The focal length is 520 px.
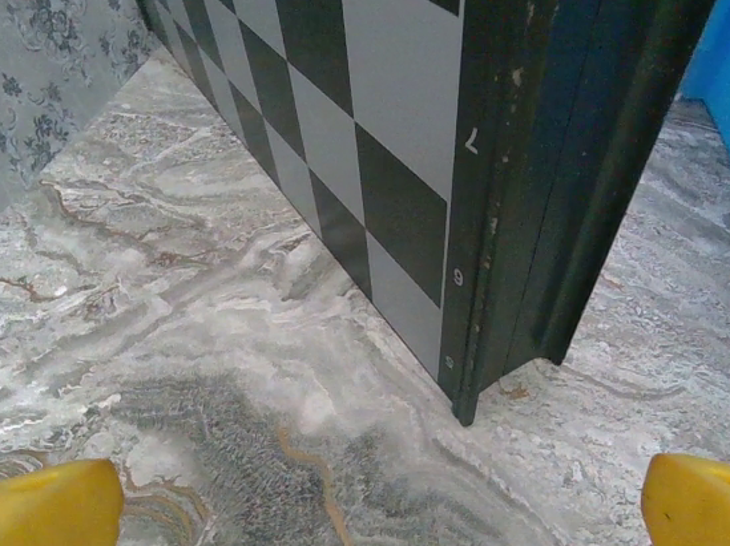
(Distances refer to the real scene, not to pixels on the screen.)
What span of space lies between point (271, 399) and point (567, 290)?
0.10 meters

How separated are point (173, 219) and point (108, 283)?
41 mm

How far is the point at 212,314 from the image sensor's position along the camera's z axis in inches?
7.96

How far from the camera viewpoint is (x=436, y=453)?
0.524ft

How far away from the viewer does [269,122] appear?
20.7cm

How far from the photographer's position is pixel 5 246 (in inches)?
9.35

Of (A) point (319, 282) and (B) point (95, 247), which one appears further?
(B) point (95, 247)

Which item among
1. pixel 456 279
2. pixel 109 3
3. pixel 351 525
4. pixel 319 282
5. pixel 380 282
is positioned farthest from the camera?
pixel 109 3

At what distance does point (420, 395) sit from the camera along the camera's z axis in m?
0.17

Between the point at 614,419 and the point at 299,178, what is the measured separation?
0.14m

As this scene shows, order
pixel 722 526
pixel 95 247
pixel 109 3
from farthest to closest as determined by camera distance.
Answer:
pixel 109 3 > pixel 95 247 > pixel 722 526

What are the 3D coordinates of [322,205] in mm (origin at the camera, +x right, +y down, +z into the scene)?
(-16, -25, 195)

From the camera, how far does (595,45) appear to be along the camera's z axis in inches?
3.37

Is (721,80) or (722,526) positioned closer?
(722,526)

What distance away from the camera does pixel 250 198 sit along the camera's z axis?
0.24 m

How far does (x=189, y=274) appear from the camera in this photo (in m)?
0.22

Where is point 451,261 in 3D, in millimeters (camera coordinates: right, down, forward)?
(20, -3, 123)

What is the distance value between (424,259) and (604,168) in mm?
48

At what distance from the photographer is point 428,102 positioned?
0.331 feet

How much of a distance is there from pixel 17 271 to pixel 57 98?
0.538ft

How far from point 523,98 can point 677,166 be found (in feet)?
0.65

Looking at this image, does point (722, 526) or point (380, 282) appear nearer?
point (722, 526)

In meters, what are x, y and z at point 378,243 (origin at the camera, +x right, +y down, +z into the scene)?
(0.004, -0.009, 0.163)
